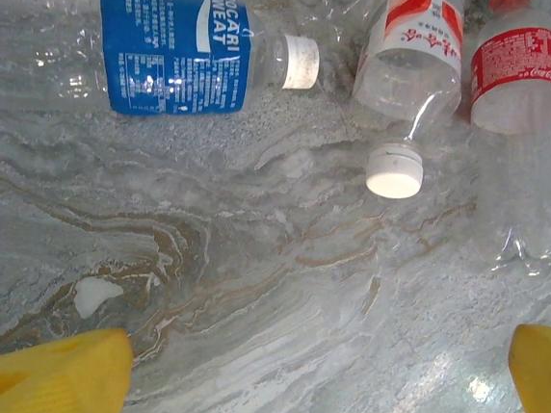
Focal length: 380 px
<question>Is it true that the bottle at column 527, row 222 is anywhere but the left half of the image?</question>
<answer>yes</answer>
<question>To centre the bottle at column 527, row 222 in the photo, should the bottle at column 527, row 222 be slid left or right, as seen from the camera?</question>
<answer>left</answer>
